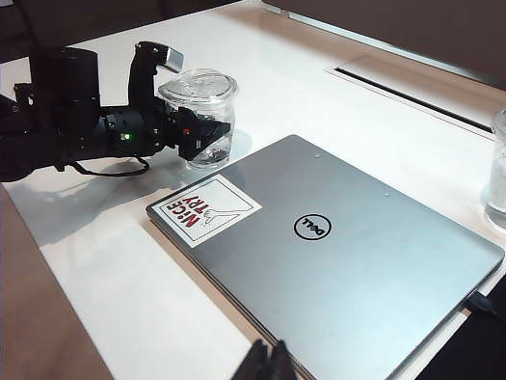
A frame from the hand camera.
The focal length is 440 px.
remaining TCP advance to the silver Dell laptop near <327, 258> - 27.0 cm
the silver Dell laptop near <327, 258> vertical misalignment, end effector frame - down 20.3 cm
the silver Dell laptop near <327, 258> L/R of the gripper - right
